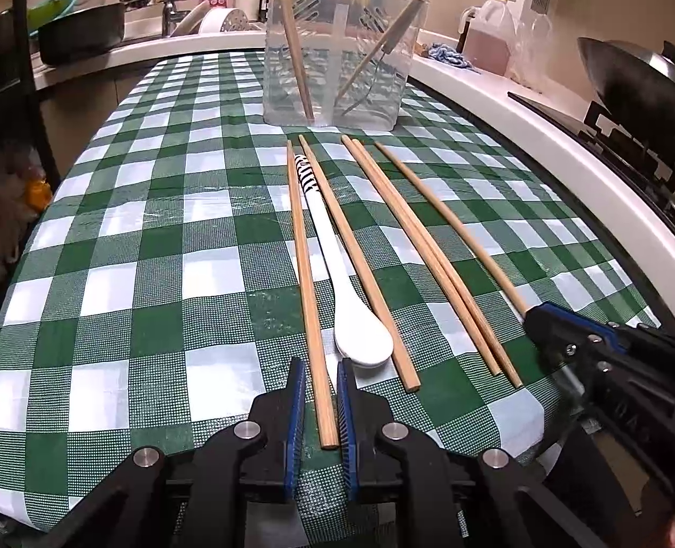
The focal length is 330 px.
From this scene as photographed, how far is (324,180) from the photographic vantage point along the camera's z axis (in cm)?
22.4

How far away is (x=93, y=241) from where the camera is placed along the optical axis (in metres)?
0.158

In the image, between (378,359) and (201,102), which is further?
(201,102)

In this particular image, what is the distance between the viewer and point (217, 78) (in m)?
0.422

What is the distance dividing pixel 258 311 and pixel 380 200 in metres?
0.122

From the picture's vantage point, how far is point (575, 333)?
12.1 centimetres

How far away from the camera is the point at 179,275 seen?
15.3 centimetres

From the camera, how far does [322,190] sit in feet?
0.712

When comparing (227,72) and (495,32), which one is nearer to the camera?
(227,72)

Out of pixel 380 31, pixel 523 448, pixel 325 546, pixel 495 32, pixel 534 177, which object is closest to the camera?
pixel 325 546

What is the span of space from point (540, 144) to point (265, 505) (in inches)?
16.04

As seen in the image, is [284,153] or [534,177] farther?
[534,177]

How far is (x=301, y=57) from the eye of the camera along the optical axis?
0.254 metres

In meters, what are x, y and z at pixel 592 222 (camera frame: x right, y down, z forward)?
(0.269, -0.057, 0.266)

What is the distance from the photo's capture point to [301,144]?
10.53 inches

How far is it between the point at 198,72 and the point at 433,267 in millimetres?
525

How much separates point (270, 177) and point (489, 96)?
335mm

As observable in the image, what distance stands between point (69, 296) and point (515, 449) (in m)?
0.228

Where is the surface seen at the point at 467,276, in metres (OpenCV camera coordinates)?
(0.078, 0.001, 0.186)

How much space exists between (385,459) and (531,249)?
21.1 cm

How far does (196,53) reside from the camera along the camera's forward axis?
0.570 m

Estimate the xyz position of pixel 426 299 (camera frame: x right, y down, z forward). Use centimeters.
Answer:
(4.6, 1.3, 16.4)

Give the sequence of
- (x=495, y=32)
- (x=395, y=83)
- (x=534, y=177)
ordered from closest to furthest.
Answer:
(x=395, y=83)
(x=534, y=177)
(x=495, y=32)
